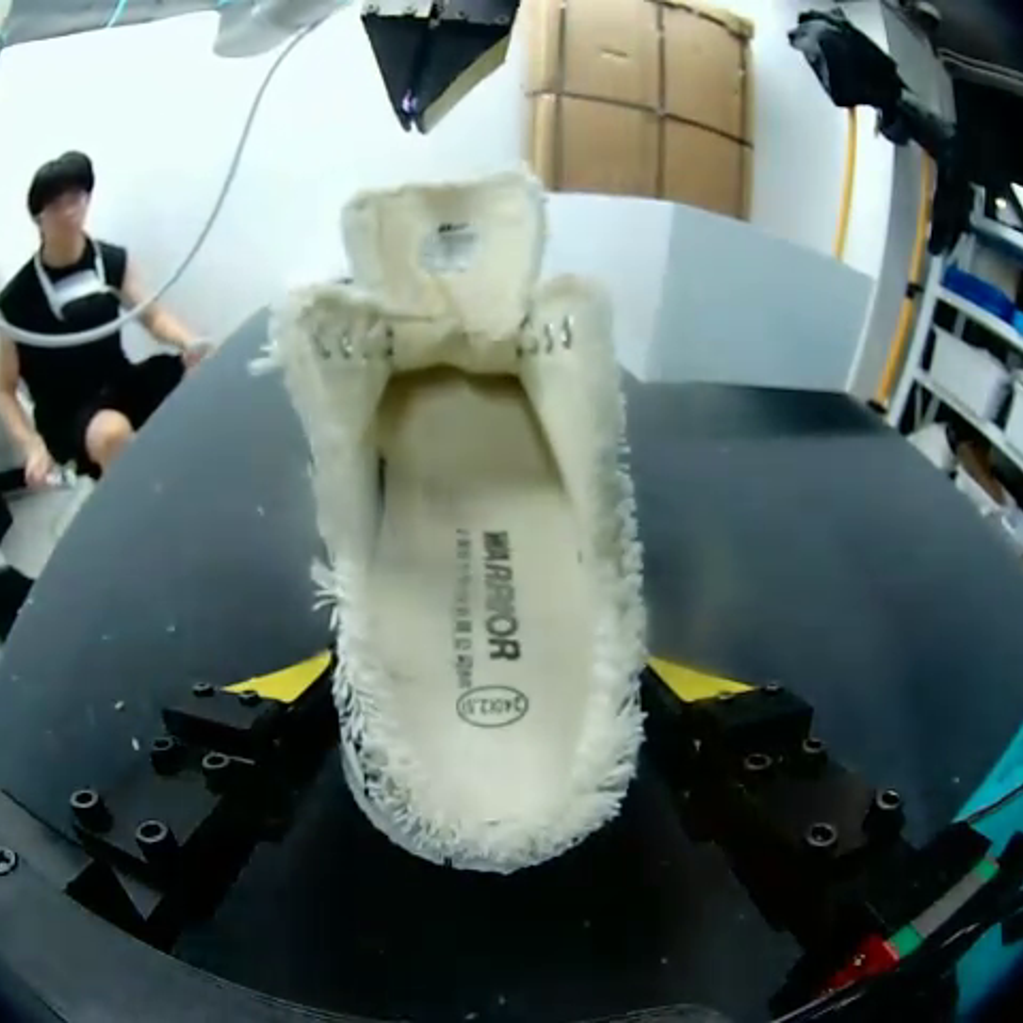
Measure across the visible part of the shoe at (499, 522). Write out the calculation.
Real size ~ 7.2 cm
Endpoints: (328, 549), (634, 502)
Size in pixels = sqrt((634 - 328)**2 + (549 - 502)**2) = 310 px
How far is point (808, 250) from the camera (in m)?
0.267
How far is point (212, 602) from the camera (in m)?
0.146
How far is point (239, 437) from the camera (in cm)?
24.3
